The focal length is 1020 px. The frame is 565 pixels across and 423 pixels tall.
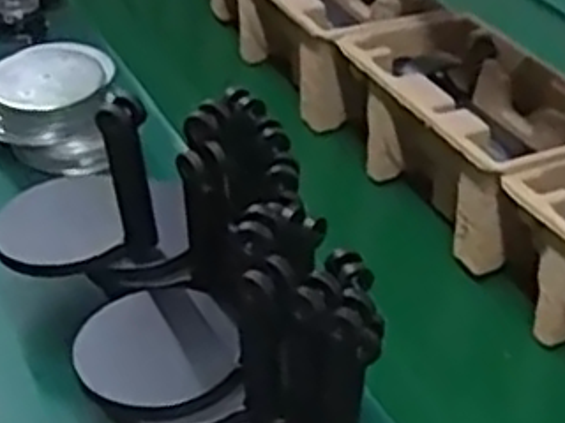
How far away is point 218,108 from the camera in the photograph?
62.5 cm

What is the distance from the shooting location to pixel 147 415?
0.57 meters

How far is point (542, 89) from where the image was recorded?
84.5 centimetres

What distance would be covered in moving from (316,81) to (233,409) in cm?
40.6

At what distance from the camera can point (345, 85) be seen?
89.9 cm

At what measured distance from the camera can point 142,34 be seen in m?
1.37

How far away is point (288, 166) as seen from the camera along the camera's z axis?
65.1 centimetres

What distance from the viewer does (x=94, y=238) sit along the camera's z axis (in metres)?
0.65

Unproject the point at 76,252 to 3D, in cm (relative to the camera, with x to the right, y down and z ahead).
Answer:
(-13.0, 2.6, 65.2)

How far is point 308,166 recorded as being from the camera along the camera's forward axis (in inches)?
37.33

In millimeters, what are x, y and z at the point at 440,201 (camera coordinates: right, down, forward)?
(130, -8, 837)

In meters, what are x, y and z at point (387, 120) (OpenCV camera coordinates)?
(0.088, -0.076, 0.846)

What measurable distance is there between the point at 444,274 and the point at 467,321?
47 mm

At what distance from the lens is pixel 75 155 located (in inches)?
33.36
